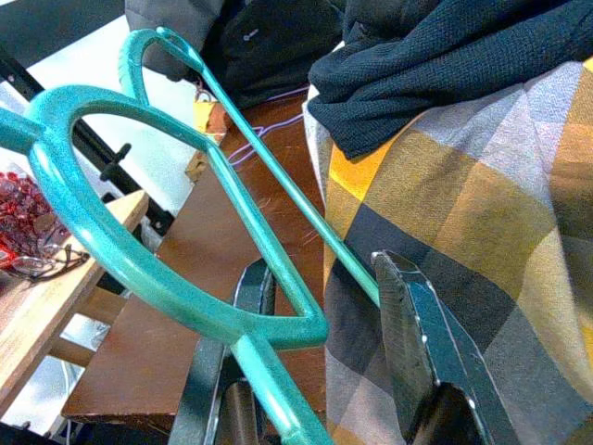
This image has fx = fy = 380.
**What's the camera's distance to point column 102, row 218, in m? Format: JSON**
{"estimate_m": 0.06}

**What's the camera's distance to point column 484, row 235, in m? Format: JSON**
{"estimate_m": 0.13}

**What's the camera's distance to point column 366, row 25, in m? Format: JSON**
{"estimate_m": 0.17}

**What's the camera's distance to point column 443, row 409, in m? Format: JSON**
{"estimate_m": 0.07}

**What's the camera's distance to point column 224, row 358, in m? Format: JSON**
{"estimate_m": 0.07}

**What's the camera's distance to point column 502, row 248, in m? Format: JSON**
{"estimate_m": 0.12}

